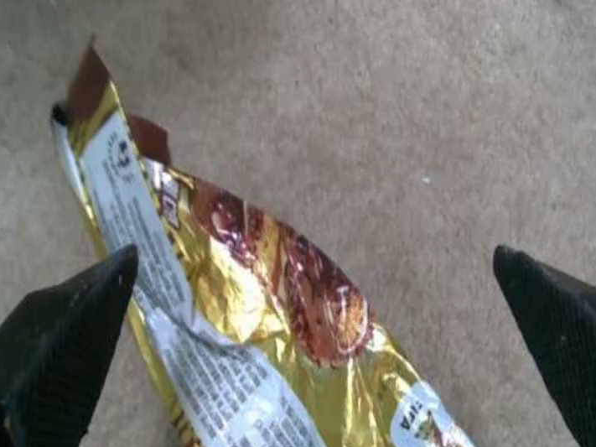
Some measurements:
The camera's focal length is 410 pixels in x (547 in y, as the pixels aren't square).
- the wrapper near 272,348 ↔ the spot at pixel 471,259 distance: 10.7 cm.
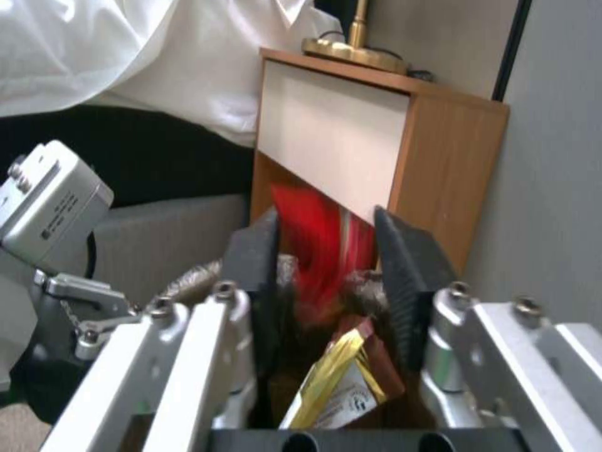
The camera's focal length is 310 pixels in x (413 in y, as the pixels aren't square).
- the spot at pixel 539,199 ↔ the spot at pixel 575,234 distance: 7.0 cm.
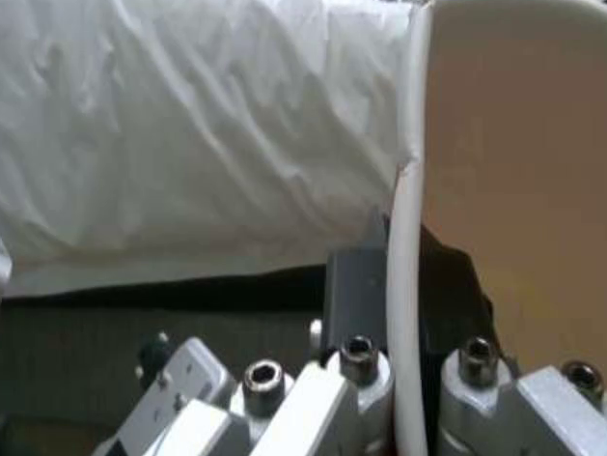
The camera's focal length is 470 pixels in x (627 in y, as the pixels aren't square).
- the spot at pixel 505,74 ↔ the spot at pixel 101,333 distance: 68.0 cm.
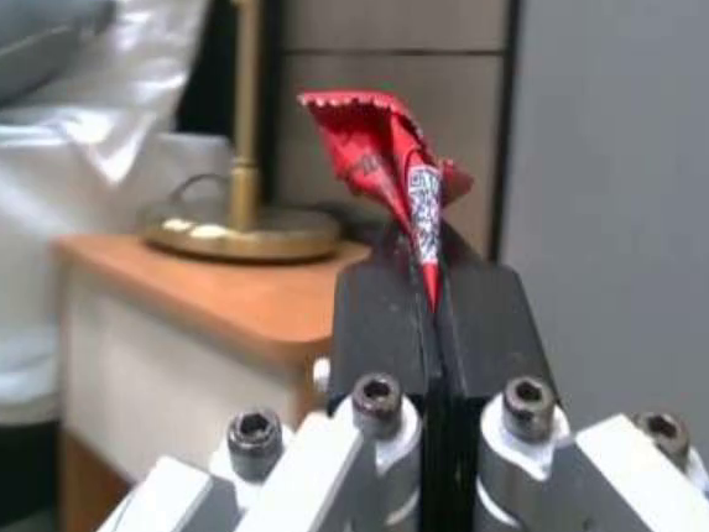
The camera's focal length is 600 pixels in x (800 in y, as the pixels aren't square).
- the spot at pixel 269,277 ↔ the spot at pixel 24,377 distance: 30.4 cm.
